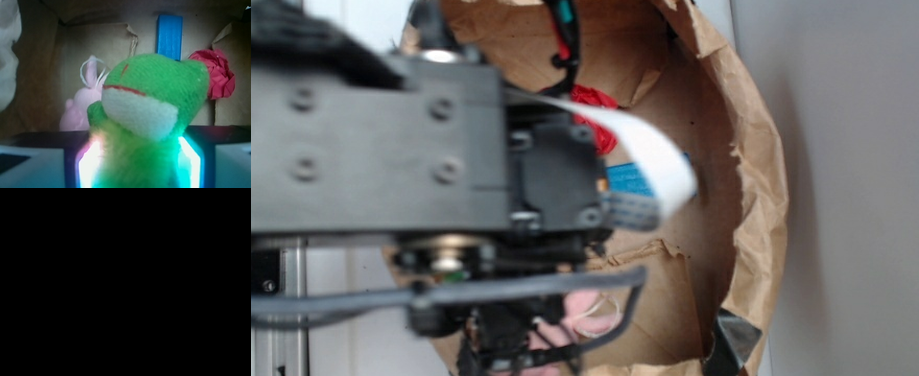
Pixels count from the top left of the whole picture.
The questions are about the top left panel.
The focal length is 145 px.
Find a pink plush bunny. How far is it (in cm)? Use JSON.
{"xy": [80, 104], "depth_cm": 15.5}
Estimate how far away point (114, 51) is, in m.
0.198
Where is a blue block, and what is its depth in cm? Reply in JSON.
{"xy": [169, 35], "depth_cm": 17.8}
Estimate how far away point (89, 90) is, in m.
0.156
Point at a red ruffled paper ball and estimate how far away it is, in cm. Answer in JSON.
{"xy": [217, 76], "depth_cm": 14.5}
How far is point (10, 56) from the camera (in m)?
0.079
